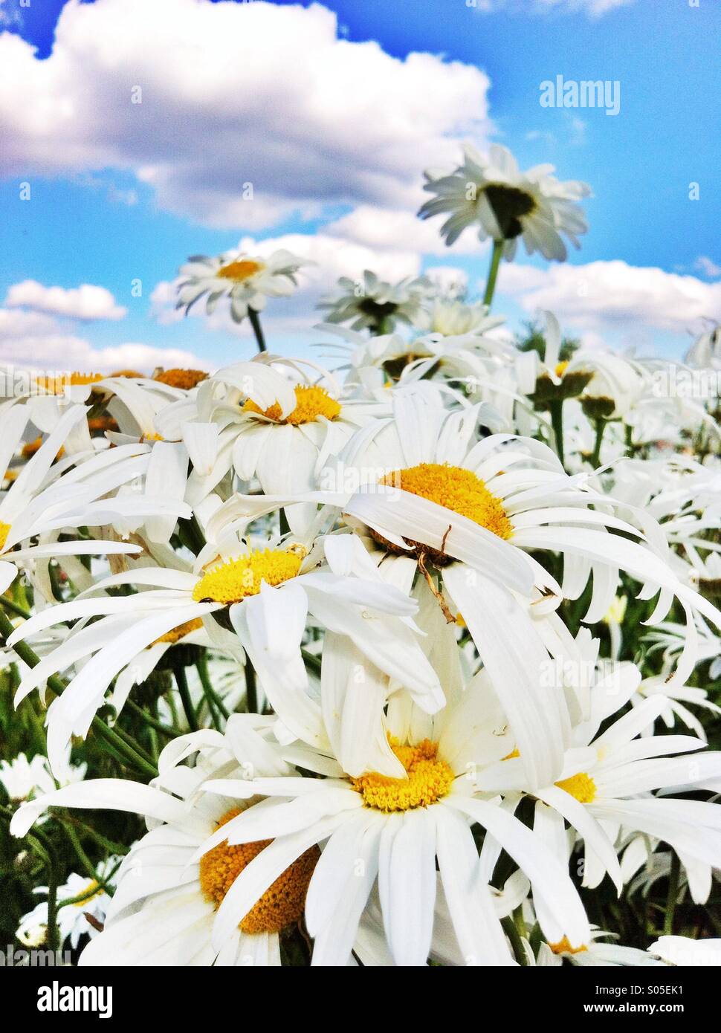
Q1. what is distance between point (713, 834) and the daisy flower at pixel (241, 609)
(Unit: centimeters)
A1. ~10 cm

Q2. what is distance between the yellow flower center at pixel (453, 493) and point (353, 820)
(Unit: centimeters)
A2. ~8 cm

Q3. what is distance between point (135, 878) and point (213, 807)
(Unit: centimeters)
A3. ~2 cm

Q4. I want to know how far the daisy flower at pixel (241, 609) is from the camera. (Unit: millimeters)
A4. ~284 mm

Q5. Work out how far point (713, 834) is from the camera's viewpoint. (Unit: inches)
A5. ~11 in

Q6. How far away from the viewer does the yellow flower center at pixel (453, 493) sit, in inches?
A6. ~12 in

